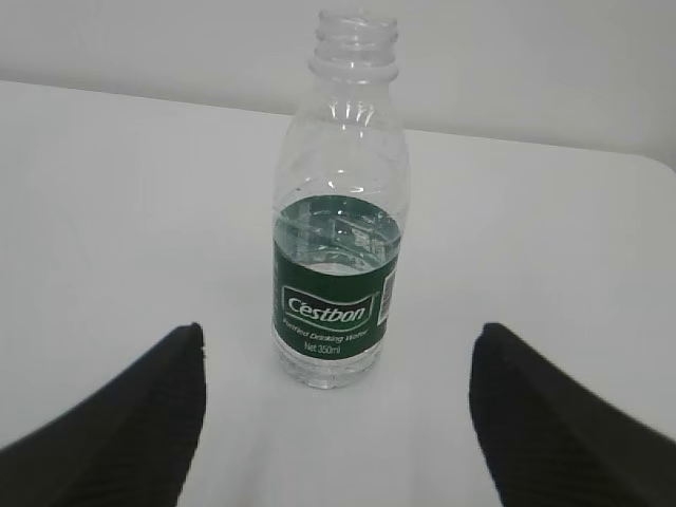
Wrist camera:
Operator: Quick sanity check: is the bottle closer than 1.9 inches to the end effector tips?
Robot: no
